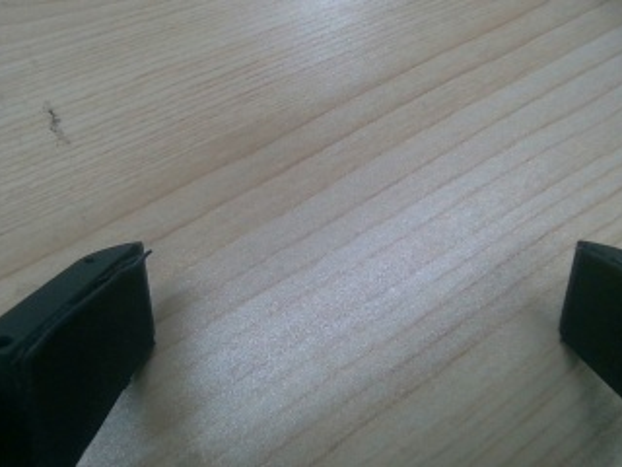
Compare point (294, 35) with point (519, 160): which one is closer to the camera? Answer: Point (519, 160).
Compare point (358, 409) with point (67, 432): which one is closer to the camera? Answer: Point (67, 432).
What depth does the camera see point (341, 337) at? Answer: 9.6 cm.
